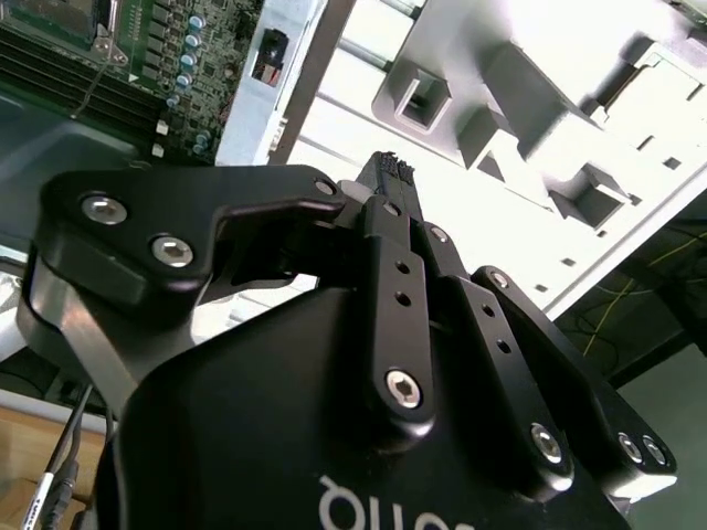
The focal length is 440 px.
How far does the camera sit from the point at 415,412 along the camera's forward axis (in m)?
0.068

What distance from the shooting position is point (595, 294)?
1495mm

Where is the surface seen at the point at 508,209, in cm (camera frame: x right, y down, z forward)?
(14.2, -4.9, 39.4)

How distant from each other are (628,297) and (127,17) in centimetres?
165.4

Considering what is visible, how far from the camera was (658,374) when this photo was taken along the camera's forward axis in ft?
5.499

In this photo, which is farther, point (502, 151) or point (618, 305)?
point (618, 305)

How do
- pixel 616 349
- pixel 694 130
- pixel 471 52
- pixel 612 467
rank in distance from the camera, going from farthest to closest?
1. pixel 616 349
2. pixel 694 130
3. pixel 471 52
4. pixel 612 467

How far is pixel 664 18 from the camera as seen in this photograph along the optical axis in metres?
0.288

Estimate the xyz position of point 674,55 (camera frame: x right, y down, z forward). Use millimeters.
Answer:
(218, -140, 292)

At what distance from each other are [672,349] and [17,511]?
2103mm

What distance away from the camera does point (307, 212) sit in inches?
4.39

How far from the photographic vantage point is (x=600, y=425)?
0.095 m

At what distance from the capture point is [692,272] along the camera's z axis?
141.1 cm

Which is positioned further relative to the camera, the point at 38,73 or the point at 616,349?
the point at 616,349

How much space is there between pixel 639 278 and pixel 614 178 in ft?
4.143

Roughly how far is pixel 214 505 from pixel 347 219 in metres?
0.086

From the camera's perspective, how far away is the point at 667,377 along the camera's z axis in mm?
1641

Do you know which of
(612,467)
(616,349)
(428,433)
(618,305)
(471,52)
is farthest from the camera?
(616,349)

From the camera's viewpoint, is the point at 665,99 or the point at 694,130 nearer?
the point at 665,99

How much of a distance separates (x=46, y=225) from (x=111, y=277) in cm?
1.4

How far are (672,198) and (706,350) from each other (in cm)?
113.8

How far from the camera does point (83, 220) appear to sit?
0.231 ft

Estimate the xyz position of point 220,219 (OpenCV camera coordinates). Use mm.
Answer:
(-27, -9, 89)
